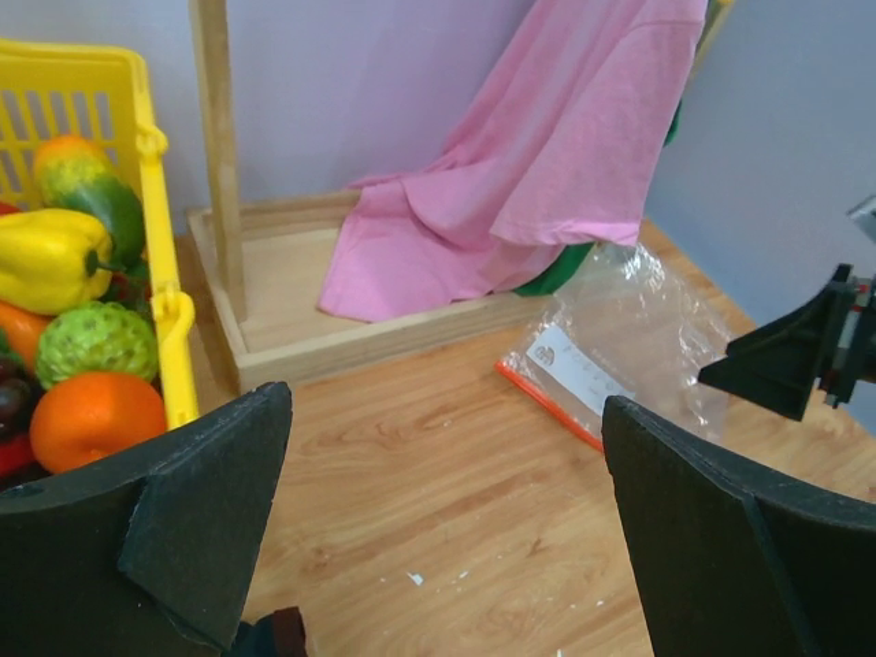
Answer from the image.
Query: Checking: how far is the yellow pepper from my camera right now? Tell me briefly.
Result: Approximately 14.3 in.
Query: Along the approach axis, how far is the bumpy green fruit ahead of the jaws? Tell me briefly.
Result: The bumpy green fruit: 5.6 in.
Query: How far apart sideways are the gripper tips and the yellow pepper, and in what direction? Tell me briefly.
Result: Around 10.7 in left.
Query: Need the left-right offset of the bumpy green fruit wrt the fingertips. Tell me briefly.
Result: Maybe 9.4 in left.
